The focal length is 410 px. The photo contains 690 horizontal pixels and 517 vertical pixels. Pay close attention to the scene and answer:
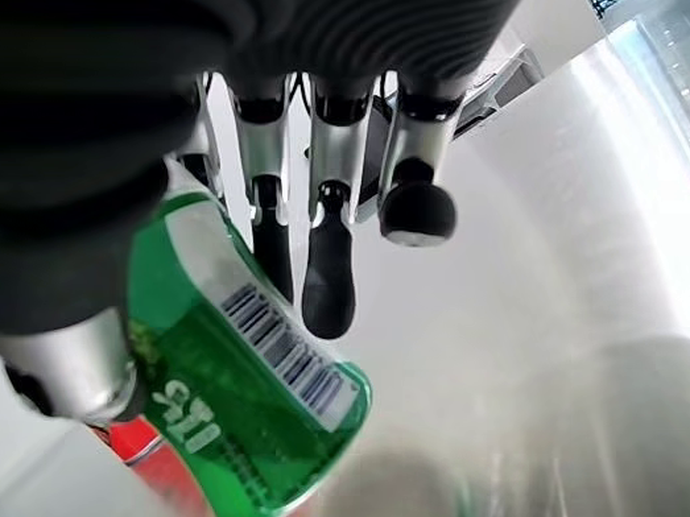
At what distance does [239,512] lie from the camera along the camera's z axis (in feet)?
0.317

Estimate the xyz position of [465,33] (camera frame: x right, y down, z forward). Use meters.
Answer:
(0.021, -0.039, 0.079)

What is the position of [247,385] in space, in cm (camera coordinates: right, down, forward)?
(-2.4, 3.1, 9.7)

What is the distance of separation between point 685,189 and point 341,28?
0.266 metres

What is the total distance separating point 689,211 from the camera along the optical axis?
25.0 centimetres

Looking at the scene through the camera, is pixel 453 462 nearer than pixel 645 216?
Yes

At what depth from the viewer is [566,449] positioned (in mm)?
198

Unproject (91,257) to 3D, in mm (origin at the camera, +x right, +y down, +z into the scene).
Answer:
(-35, 0, 54)

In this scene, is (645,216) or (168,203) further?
(645,216)

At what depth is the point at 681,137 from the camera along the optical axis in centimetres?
28.0

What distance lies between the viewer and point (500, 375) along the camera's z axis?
0.243 m

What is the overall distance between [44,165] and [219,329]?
6.1cm

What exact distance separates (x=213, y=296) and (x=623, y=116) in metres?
0.331

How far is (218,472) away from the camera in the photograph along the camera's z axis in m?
0.096

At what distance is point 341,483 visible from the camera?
247 mm

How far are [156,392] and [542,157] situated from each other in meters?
0.326

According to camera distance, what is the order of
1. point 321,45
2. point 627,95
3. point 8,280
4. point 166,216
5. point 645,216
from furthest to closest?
point 627,95 > point 645,216 > point 166,216 > point 321,45 > point 8,280

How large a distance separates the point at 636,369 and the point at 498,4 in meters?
0.196

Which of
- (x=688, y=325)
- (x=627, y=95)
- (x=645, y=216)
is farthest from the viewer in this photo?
(x=627, y=95)

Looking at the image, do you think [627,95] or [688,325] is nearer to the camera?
[688,325]

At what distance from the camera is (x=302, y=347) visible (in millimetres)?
107

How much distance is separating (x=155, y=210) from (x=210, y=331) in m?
0.045

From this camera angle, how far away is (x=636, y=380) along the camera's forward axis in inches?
8.02
